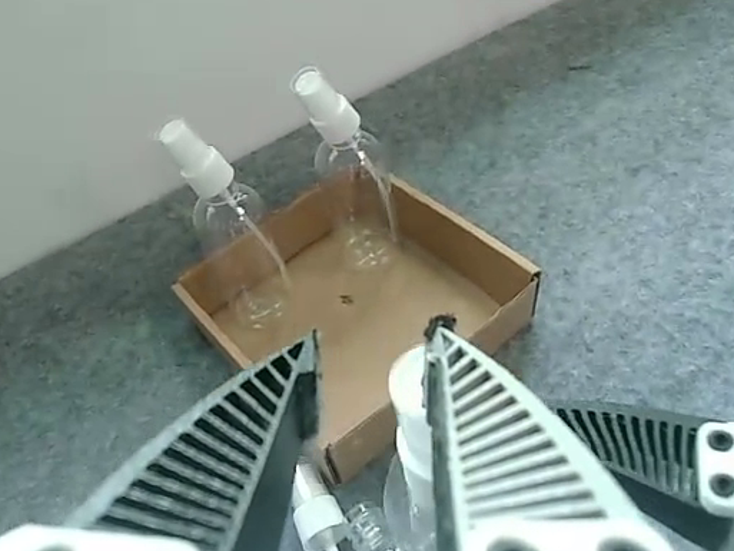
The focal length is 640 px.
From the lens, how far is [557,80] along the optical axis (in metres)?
0.502

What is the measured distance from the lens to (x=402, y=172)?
1.515ft

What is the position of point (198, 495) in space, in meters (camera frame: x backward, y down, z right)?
(-0.089, 0.030, -0.023)

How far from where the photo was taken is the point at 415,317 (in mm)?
384

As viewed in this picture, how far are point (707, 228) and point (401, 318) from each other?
0.193 m

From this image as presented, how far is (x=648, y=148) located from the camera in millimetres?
446

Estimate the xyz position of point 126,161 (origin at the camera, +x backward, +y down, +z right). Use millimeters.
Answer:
(-471, -85, -179)

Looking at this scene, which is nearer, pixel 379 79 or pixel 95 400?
pixel 95 400

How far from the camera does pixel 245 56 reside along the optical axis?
1.563ft

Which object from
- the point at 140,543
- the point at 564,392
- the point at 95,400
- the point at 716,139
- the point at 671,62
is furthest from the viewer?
the point at 671,62

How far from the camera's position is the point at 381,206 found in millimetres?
403

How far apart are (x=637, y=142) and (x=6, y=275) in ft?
1.478

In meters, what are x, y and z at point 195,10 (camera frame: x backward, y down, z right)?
(-0.433, -0.181, -0.117)

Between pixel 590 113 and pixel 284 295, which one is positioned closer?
pixel 284 295

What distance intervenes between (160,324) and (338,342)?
0.117m

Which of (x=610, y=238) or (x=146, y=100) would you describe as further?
(x=146, y=100)

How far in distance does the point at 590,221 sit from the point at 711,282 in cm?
7.6

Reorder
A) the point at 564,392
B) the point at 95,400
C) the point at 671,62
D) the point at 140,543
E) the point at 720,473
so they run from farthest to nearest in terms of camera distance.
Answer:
the point at 671,62 > the point at 95,400 > the point at 564,392 > the point at 720,473 > the point at 140,543

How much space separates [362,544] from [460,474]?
0.241 m

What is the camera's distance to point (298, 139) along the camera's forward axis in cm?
49.9

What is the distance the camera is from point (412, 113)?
500mm

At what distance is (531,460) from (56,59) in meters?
0.411

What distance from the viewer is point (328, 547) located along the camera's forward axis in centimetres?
30.1
